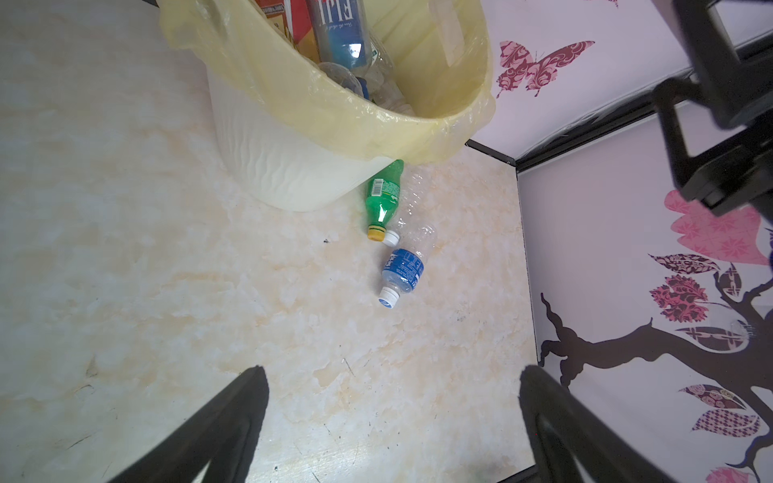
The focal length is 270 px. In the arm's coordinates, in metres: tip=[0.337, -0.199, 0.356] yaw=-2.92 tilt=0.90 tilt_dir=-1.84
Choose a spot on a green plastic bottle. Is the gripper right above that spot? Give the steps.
Green plastic bottle: at (382, 200)
Spot straight below the gripper: (259, 336)
Offset right in the image ≈ 0.161 m
Offset up in the image ≈ 0.205 m
Image right, in the arm's axes = (cos(yaw), sin(yaw)) = (cos(-2.92), sin(-2.92)) = (-0.976, -0.220)
Image up, in the arm's axes = (-sin(yaw), cos(yaw)) = (0.220, -0.976)
Move = offset right * image right + offset up * image up = 0.161 * (-0.976, -0.220) + 0.205 * (0.220, -0.976) = (-0.112, -0.235) m
Target = tip + move = (0.337, -0.199) + (-0.112, -0.235) = (0.225, -0.434) m
Length of the move = sqrt((-0.112)^2 + (-0.235)^2) = 0.260 m
Lined up (within 0.02 m)? 0.260 >= 0.02, so no
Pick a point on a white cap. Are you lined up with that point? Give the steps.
White cap: at (387, 297)
Spot straight below the gripper: (259, 336)
Offset right in the image ≈ 0.182 m
Offset up in the image ≈ 0.053 m
Image right, in the arm's axes = (cos(yaw), sin(yaw)) = (cos(-2.92), sin(-2.92)) = (-0.976, -0.220)
Image up, in the arm's axes = (-sin(yaw), cos(yaw)) = (0.220, -0.976)
Move = offset right * image right + offset up * image up = 0.182 * (-0.976, -0.220) + 0.053 * (0.220, -0.976) = (-0.166, -0.092) m
Target = tip + move = (0.337, -0.199) + (-0.166, -0.092) = (0.171, -0.291) m
Length of the move = sqrt((-0.166)^2 + (-0.092)^2) = 0.190 m
Lined up (within 0.02 m)? 0.190 >= 0.02, so no
